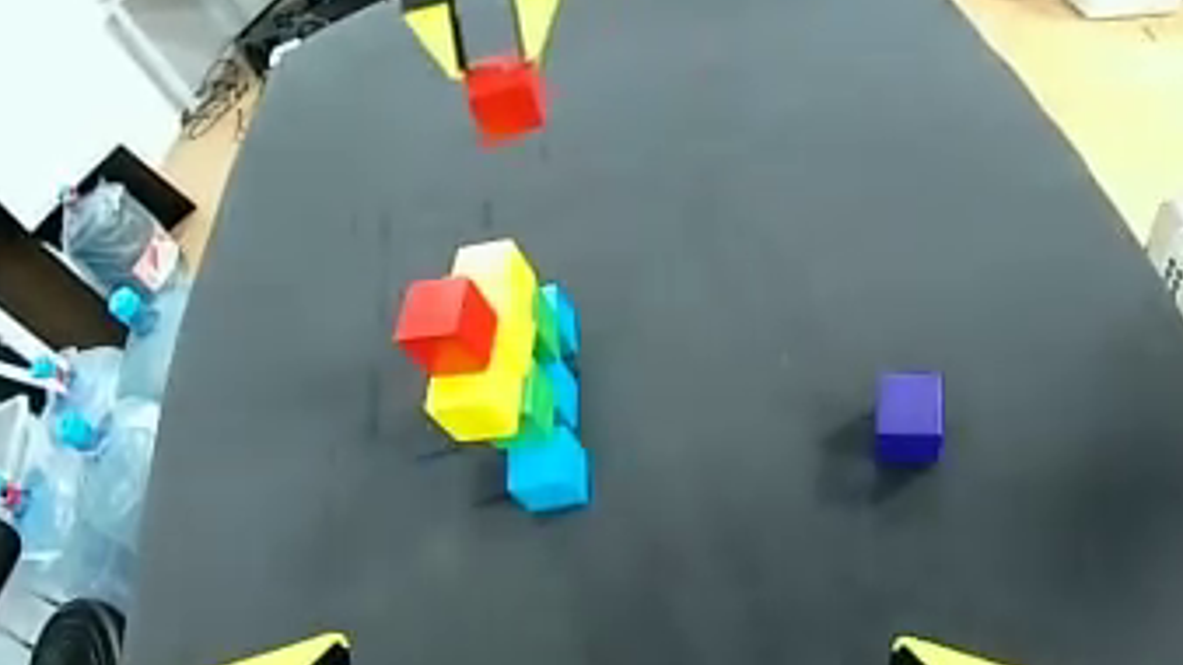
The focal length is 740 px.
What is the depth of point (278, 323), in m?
0.52
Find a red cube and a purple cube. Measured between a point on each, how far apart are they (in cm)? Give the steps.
Red cube: at (446, 327), depth ≈ 29.1 cm
Purple cube: at (911, 400), depth ≈ 30.8 cm
Difference across the image ≈ 20.1 cm
Depth difference = 30.8 − 29.1 = 1.7 cm
Total distance = √(difference across the image² + depth difference²) = √(20.1² + 1.7²) = 20.2 cm
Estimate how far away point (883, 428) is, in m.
0.30
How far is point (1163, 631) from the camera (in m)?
0.24
